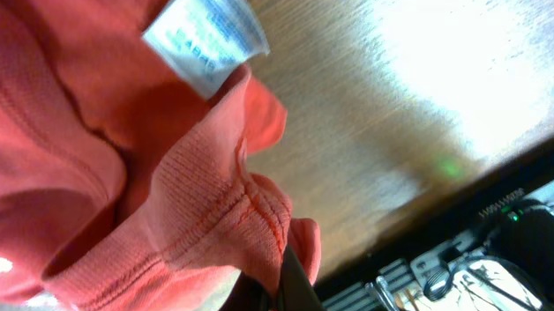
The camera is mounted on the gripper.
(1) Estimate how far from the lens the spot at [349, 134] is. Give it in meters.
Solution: About 0.21 m.
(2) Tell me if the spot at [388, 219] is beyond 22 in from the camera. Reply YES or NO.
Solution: NO
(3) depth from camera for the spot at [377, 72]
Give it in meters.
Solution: 0.19 m from the camera.
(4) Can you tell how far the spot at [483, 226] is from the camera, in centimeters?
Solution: Approximately 26 cm.
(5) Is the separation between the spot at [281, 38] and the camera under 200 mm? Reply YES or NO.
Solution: YES
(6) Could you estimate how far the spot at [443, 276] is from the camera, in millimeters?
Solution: Around 280 mm.
